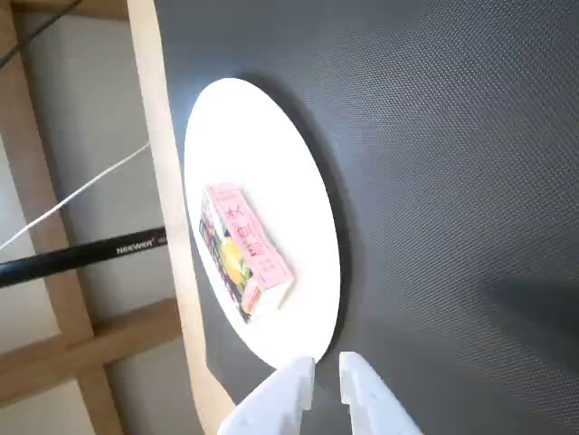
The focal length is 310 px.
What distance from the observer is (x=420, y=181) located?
0.322 feet

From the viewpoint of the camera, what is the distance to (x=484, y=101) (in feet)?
0.262

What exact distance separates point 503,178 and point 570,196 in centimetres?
1.4

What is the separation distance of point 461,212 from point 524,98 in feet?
0.103

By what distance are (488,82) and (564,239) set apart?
0.043m

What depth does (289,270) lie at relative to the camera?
172 millimetres

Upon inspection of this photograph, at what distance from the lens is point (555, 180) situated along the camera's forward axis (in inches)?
2.87

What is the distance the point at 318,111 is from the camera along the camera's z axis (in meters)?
0.122

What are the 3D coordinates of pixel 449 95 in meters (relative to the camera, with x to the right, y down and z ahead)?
(0.050, -0.039, 0.086)

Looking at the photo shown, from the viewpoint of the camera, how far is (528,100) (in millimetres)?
73

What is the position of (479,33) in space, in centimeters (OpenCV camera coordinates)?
(5.3, -5.0, 7.7)

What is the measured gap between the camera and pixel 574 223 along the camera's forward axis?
0.236 ft

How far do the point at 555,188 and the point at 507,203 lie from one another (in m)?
0.010

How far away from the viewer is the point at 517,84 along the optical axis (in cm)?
7.4

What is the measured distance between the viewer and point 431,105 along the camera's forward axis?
9.0cm

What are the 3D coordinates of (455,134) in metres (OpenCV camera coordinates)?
(0.053, -0.029, 0.087)

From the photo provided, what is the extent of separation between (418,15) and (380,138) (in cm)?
3.4

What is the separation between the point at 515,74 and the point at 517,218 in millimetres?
35

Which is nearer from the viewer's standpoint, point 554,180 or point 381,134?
point 554,180
